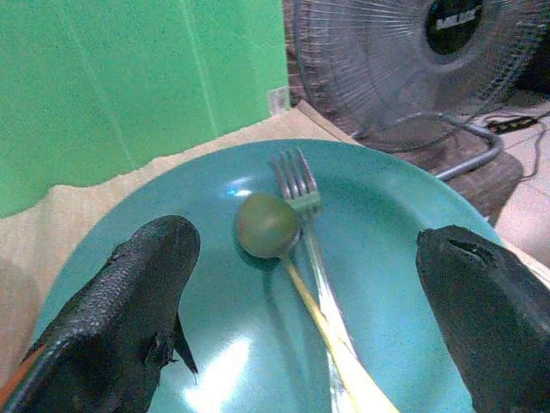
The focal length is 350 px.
**What distance is the curtain at pixel (130,77) from the camera at?
A) 10.9 inches
B) 24.0 inches**
A

**Which of the spot at pixel (111,320) and the spot at pixel (253,182) is at the front, depth-wise?
A) the spot at pixel (253,182)
B) the spot at pixel (111,320)**
B

**How much distance separates the camera from the spot at pixel (186,45)?
A) 11.1 inches
B) 19.7 inches**
A

**From this vantage point, how far off is the spot at pixel (339,46)?
A) 2.1 inches
B) 9.0 inches
C) 4.3 inches
D) 18.9 inches**
D

**What is the true 3D distance from the spot at pixel (186,45) to the curtain at pixel (130,77)?
A) 2.0 inches
B) 0.5 inches
C) 1.0 inches**
A

**Tell me if the spot at pixel (508,280) is farther away than the spot at pixel (300,372).
A) No
B) Yes**
A

